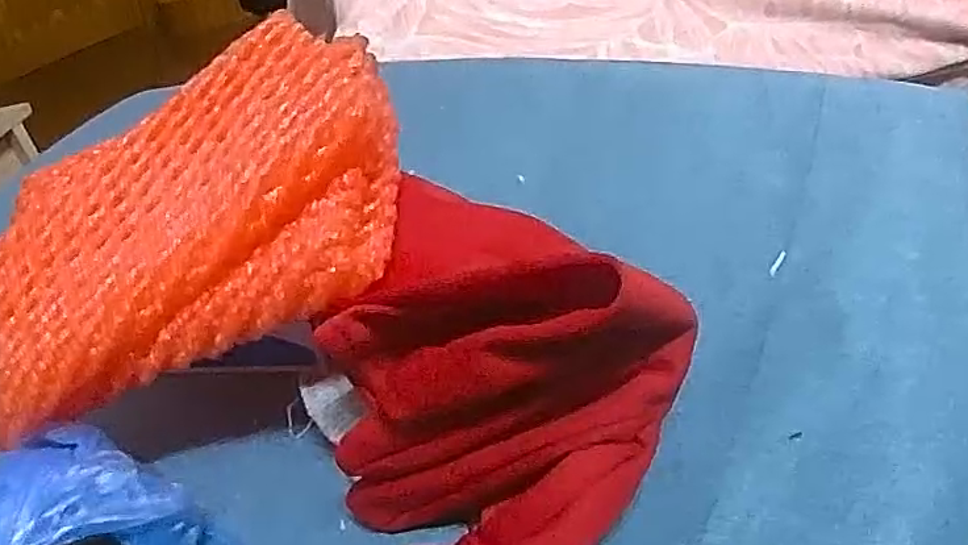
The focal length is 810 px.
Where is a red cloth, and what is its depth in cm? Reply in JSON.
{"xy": [516, 373], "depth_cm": 16.4}
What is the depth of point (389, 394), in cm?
18.1
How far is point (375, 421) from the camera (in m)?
0.188
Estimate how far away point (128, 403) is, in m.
0.257
